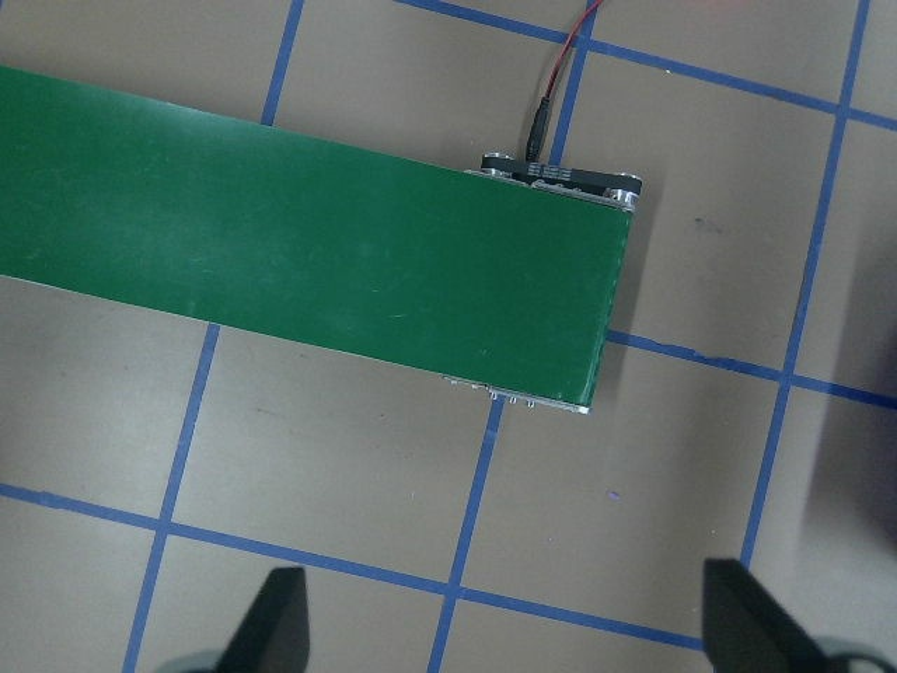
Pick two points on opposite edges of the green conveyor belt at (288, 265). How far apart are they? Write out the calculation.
Real size ~ 14.5 cm
Endpoints: (272, 334), (318, 138)
Apparent size = sqrt((318 - 272)**2 + (334 - 138)**2) = 201 px
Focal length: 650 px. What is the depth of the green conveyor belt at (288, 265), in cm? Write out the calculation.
Distance = focal length * real size / apparent size = 650 * 14.5 / 201 = 46.9 cm
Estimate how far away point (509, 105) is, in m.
0.55
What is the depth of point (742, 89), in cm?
55.9
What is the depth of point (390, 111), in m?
0.55
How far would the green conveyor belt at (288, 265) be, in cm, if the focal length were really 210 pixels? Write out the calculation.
Distance = focal length * real size / apparent size = 210 * 14.5 / 201 = 15.1 cm
